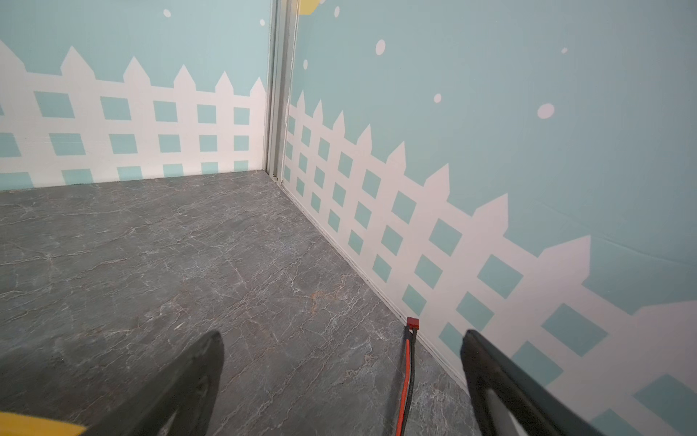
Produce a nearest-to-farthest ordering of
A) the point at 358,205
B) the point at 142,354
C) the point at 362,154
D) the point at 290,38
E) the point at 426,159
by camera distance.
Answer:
the point at 142,354 → the point at 426,159 → the point at 362,154 → the point at 358,205 → the point at 290,38

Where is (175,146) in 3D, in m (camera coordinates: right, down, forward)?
(-0.300, -0.107, 0.437)

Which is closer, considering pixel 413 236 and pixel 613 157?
pixel 613 157

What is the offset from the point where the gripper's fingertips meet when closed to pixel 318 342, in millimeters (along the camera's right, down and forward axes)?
(-24, 69, 144)

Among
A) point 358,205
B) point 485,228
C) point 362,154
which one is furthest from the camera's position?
point 358,205

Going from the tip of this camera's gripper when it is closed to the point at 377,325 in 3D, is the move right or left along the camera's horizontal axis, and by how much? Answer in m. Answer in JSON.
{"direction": "right", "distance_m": 0.038}

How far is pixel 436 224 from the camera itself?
278 mm

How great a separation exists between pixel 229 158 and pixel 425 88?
1.329 ft

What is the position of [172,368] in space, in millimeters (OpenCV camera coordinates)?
(-51, 44, 73)

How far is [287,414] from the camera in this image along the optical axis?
0.19m

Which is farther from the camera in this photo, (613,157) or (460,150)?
(460,150)

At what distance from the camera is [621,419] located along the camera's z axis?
188 millimetres

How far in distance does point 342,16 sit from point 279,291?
0.35 metres

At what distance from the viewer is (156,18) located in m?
0.35

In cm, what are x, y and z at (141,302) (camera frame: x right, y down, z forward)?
(-19.0, 8.0, 22.9)

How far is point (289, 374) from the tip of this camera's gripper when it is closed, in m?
0.15

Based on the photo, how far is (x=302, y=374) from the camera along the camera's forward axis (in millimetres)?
212

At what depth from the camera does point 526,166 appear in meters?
0.20

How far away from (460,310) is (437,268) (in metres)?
0.05

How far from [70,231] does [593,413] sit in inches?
21.16

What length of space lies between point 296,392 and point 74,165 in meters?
0.45

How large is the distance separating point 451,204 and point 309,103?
0.30m

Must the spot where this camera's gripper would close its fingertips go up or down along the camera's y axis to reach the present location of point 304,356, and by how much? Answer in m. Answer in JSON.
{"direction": "down", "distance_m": 0.074}

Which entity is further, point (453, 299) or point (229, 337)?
point (453, 299)

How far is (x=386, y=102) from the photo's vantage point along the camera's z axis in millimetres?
304

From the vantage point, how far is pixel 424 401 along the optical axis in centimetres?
21.7

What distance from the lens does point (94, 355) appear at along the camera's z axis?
188 mm
